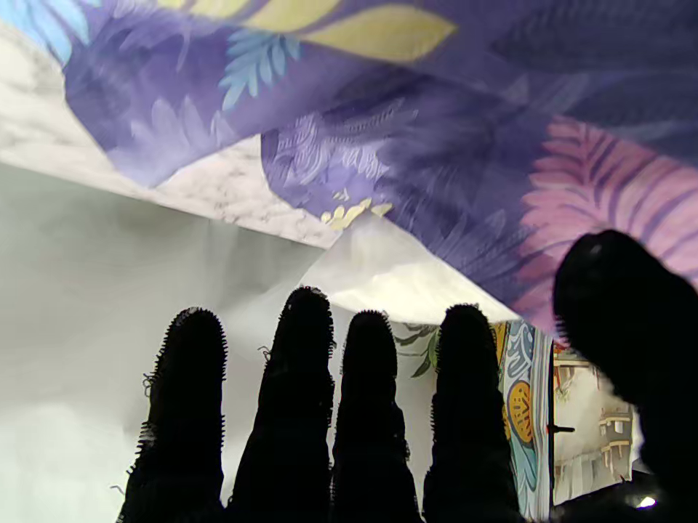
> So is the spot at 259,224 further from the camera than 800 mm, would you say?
No
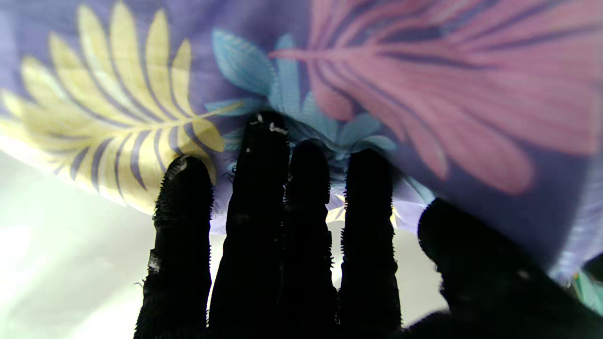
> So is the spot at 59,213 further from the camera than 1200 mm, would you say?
No
